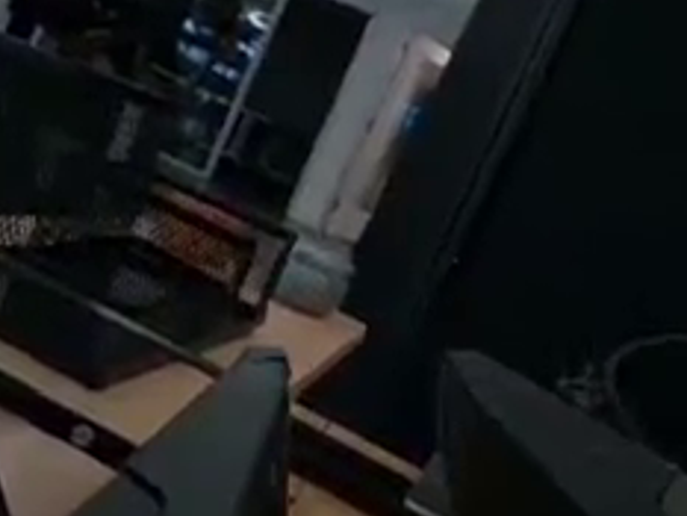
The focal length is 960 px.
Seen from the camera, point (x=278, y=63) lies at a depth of 4181 mm.
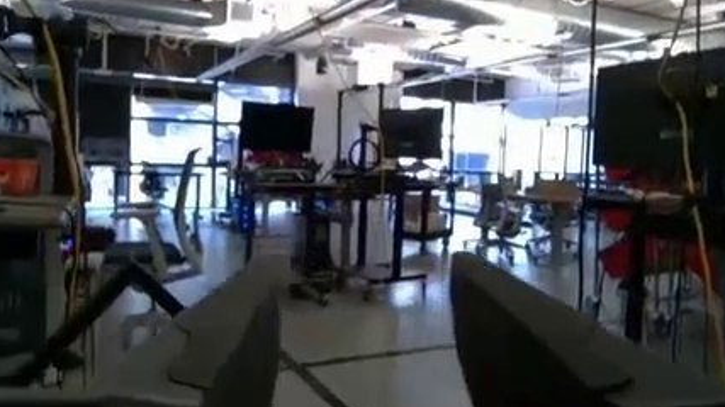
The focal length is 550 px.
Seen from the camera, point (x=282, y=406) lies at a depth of 2368 mm.
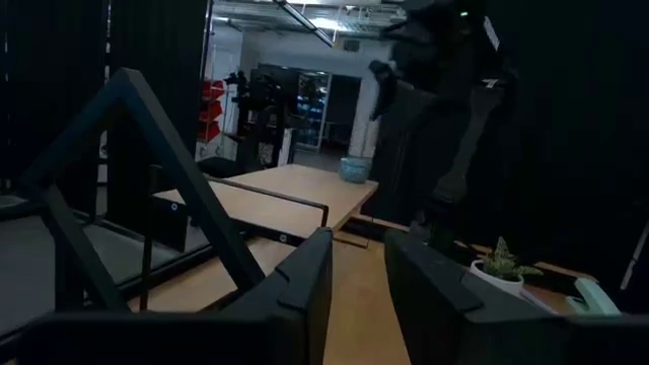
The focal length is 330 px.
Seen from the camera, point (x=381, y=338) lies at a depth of 410 mm.
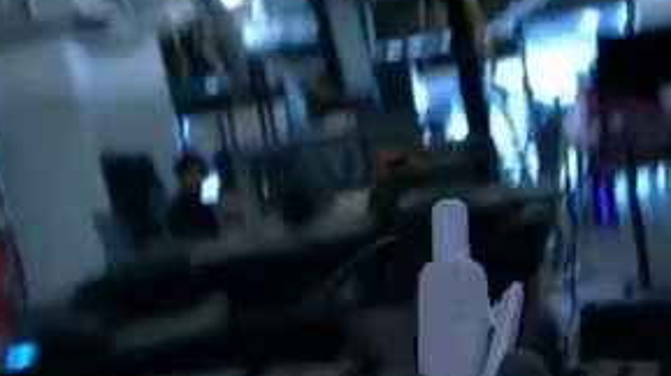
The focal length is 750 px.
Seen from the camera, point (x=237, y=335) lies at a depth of 894 mm.
